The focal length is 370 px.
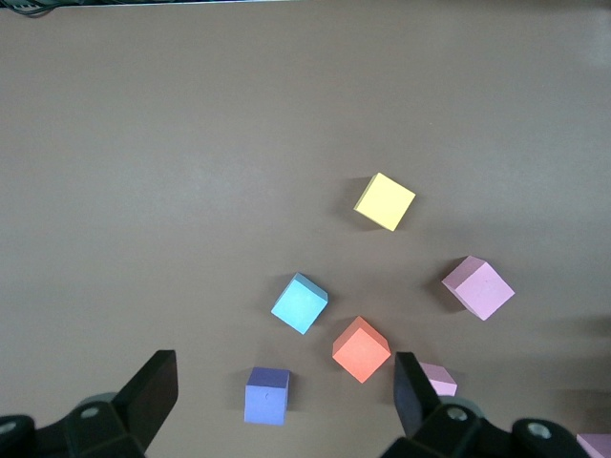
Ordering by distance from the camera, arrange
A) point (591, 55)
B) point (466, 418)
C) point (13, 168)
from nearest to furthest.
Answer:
point (466, 418) < point (591, 55) < point (13, 168)

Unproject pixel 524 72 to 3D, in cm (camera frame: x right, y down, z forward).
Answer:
(32.6, -24.2, 55.3)

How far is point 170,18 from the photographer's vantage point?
0.568m

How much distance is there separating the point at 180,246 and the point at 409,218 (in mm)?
367

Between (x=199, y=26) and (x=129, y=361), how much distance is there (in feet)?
1.817

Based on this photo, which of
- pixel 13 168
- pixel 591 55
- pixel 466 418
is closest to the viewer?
pixel 466 418

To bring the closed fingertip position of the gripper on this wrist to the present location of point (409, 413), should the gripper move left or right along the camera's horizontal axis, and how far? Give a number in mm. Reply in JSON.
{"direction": "right", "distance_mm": 45}

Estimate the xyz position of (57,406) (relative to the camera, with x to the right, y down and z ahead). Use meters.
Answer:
(-0.431, 0.299, 0.630)

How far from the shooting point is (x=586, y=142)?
55.8cm

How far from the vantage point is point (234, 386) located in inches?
24.22

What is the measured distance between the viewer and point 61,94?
1.918 feet

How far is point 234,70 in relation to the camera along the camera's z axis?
57.0 centimetres

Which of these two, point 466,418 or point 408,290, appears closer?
point 466,418

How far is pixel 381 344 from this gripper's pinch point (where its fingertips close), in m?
0.402

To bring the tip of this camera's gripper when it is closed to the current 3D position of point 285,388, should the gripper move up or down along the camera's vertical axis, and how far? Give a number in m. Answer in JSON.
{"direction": "down", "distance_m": 0.171}

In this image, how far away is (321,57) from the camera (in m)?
0.563

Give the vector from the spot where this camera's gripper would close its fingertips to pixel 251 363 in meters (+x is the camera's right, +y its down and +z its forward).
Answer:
(-0.084, 0.153, 0.446)

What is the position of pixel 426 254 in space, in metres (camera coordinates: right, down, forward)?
(0.186, 0.033, 0.583)

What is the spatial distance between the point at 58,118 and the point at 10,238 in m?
0.214

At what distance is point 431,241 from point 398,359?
1.526ft

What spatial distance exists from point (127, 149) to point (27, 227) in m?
0.216

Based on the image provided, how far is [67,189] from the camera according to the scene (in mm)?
597

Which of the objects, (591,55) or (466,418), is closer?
(466,418)

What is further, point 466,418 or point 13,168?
point 13,168

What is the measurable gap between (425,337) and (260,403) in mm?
278

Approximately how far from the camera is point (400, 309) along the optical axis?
1.943 ft

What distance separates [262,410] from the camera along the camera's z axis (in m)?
0.556
